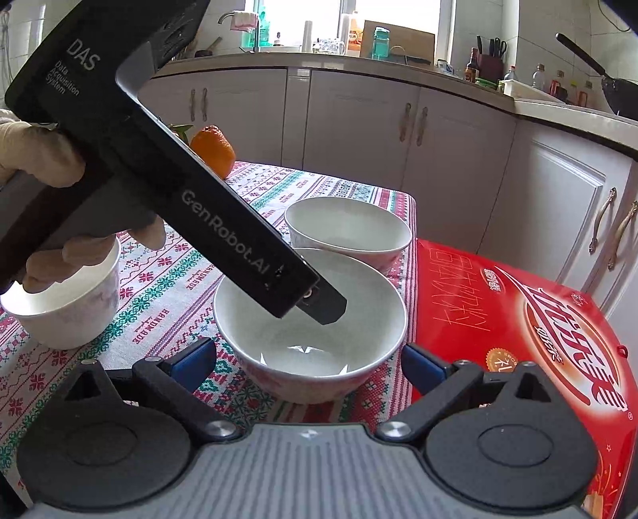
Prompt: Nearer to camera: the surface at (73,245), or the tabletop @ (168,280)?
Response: It looks like the surface at (73,245) is nearer.

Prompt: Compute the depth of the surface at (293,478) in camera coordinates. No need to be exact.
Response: Close to 41 mm.

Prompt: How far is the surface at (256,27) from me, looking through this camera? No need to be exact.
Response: Its depth is about 1060 mm.

